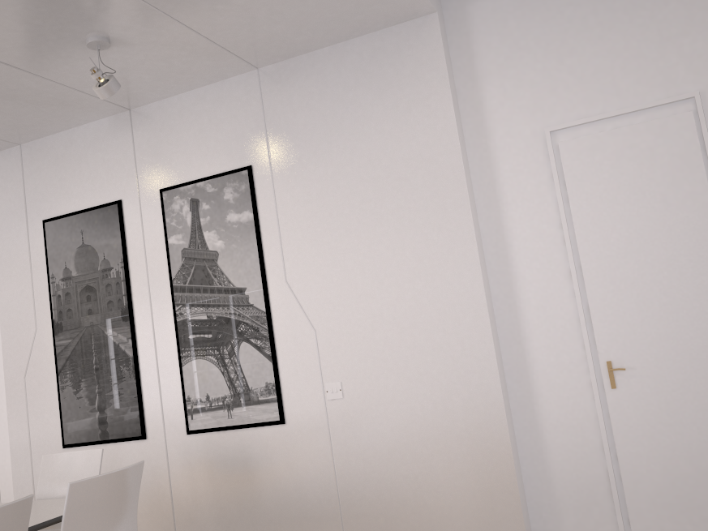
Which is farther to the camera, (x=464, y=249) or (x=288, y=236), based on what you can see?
(x=288, y=236)

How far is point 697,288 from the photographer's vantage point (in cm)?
400

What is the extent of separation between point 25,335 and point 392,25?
146 inches

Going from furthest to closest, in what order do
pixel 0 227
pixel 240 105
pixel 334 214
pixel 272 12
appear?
pixel 0 227
pixel 240 105
pixel 334 214
pixel 272 12

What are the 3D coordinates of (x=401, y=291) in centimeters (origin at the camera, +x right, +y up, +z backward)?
(30, -16, -453)

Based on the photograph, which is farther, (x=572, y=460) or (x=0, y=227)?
(x=0, y=227)

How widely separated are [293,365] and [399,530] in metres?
1.23

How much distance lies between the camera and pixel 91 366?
17.8 feet

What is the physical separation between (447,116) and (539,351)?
5.09 ft

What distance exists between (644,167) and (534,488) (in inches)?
78.8

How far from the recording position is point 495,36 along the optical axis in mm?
4543

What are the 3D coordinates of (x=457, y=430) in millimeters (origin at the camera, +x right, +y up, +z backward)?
(626, -997, -4352)

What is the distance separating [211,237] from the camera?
5.08 meters

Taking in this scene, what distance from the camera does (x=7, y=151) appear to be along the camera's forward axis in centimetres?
591

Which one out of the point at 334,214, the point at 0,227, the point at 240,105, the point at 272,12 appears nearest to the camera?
the point at 272,12

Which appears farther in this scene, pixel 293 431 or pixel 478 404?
pixel 293 431

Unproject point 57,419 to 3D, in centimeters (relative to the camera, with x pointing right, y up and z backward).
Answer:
(-228, -118, -556)

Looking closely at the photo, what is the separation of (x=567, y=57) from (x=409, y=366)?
2131mm

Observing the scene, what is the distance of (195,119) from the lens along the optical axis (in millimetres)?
5208

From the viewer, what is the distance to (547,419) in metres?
4.31

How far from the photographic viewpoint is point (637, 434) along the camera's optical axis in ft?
13.4

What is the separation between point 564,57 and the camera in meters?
4.37

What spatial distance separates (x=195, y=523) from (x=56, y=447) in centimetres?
134
